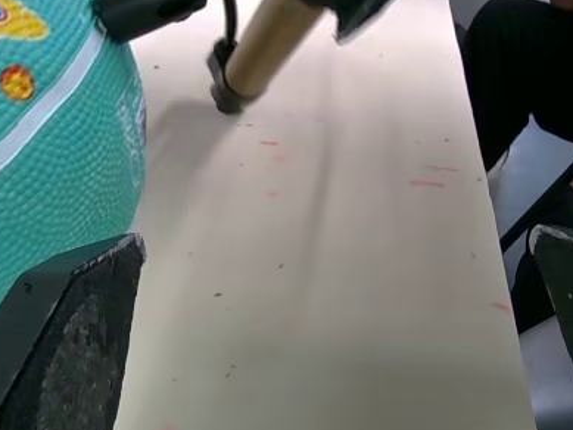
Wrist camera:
For the hand pump seen at x=270, y=39 and pixel x=69, y=255, whose distance to the camera is larger? Use a full sentence. Of the pair the hand pump seen at x=270, y=39 and pixel x=69, y=255, the one farther out is the hand pump seen at x=270, y=39.
whats closer to the camera pixel x=360, y=304 or pixel x=432, y=223
Use a full sentence. Of pixel x=432, y=223 and pixel x=360, y=304, the one nearer the lens is pixel x=360, y=304.
How much distance separates the camera from pixel x=286, y=242, in mm? A rough figure will do. Use a full sentence. Along the camera's viewing axis, pixel x=286, y=242 is 289 millimeters out.
